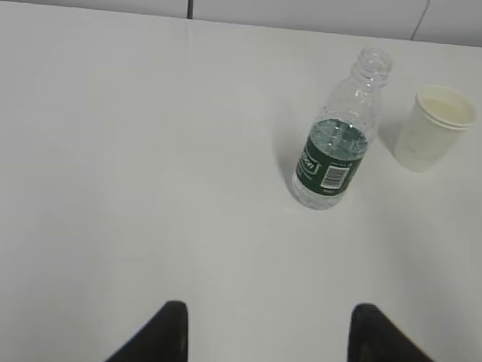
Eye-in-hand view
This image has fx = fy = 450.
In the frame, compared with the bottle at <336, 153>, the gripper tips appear lower.
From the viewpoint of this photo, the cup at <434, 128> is 20 inches away.
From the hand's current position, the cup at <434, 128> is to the right.
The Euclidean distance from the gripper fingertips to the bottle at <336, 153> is 13 inches.
